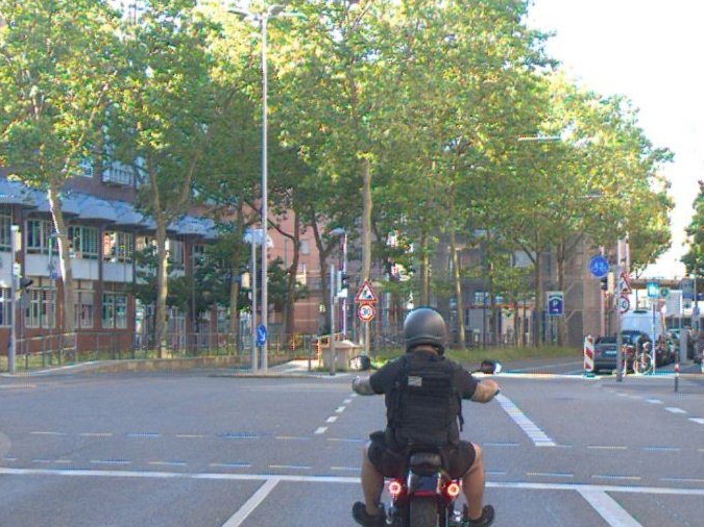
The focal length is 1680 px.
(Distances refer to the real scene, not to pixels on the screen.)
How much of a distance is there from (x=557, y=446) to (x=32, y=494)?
305 inches

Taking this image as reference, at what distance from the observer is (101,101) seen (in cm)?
6383

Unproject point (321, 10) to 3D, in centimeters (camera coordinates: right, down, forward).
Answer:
(-103, -832, 5860)

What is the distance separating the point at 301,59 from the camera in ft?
211

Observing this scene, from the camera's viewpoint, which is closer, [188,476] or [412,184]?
[188,476]

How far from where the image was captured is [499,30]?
206ft

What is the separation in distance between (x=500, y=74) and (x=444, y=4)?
136 inches

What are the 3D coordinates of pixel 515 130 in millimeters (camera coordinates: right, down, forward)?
(7617, -5892, 78309)

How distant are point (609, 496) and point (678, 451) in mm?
5108

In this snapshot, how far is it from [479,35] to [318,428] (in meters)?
37.3

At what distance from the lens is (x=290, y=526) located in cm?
1281

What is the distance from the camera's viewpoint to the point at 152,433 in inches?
909

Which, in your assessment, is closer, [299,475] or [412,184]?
[299,475]

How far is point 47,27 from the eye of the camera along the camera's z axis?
61017mm

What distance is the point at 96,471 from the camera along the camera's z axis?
57.7 ft

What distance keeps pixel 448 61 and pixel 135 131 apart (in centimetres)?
1441

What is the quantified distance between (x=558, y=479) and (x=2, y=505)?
538 cm

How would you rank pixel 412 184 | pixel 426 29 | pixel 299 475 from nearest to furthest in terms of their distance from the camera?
pixel 299 475
pixel 426 29
pixel 412 184

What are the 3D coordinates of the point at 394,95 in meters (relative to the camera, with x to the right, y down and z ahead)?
(1.47, -5.43, 57.15)

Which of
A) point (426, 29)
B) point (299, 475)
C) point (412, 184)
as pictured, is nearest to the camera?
point (299, 475)

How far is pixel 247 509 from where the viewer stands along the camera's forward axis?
13942 millimetres

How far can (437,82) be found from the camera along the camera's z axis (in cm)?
5720
